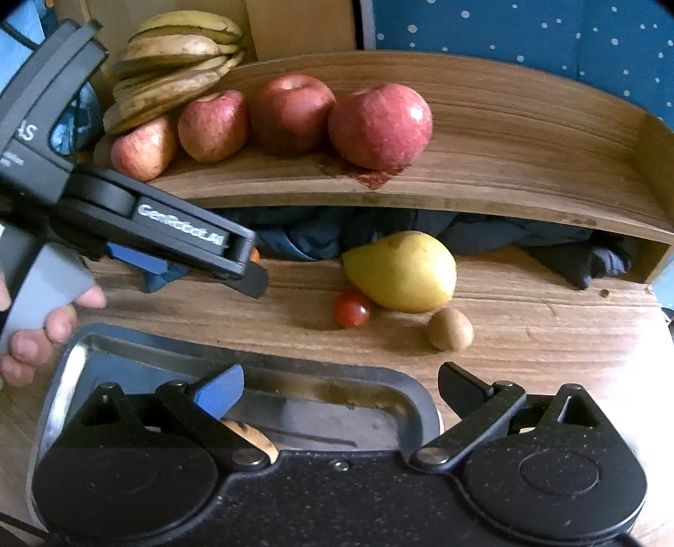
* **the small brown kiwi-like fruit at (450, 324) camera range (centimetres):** 18.0
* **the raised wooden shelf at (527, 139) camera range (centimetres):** 22.2
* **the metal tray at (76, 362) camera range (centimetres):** 19.9
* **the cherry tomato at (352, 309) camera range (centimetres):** 19.9
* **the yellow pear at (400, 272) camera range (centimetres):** 18.2
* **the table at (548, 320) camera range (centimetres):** 19.5
